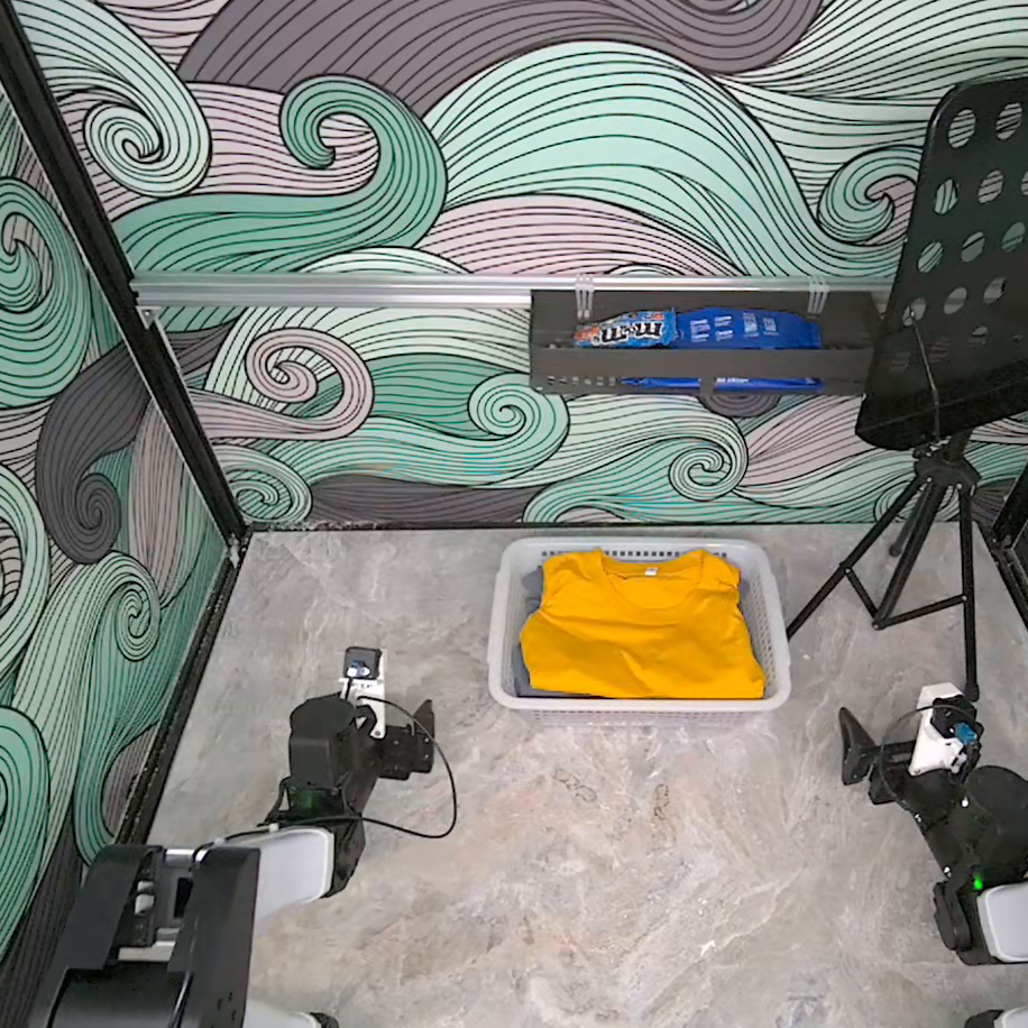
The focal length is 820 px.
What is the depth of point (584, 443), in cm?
117.5
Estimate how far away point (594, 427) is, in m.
1.153
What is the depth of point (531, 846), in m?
0.912
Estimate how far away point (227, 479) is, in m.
1.210
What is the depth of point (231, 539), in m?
1.259
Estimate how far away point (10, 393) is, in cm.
79.7
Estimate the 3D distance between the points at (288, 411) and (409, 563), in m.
0.267
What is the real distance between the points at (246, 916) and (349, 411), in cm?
79.5
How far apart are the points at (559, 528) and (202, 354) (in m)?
0.541
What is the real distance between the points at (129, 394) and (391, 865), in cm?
65.8
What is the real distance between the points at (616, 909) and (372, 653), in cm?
37.7
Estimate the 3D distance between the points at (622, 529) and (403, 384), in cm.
38.5
